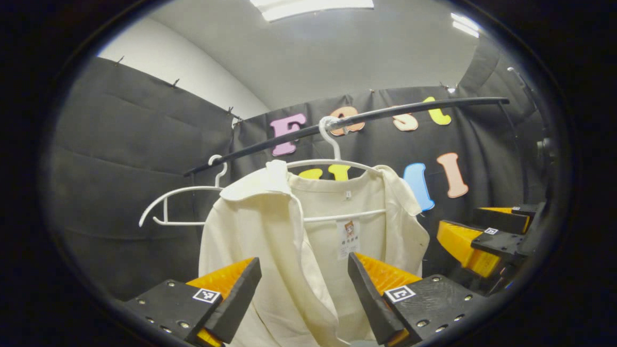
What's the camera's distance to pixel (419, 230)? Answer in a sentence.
In camera coordinates, pixel (419, 230) has a depth of 24.6 centimetres.
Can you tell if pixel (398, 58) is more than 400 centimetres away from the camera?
no
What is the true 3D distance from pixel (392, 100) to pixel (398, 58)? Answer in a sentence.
The direct distance between pixel (392, 100) and pixel (398, 58) works out to 152.5 centimetres.
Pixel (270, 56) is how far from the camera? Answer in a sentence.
From the viewpoint of this photo, pixel (270, 56) is 181.7 centimetres away.
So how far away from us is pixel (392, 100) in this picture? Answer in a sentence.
Measured from the camera, pixel (392, 100) is 99.4 centimetres away.
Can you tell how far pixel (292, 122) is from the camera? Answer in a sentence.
Pixel (292, 122) appears at a camera distance of 117.6 centimetres.
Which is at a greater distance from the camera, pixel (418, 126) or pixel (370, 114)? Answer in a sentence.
Of pixel (418, 126) and pixel (370, 114), the one farther from the camera is pixel (418, 126).
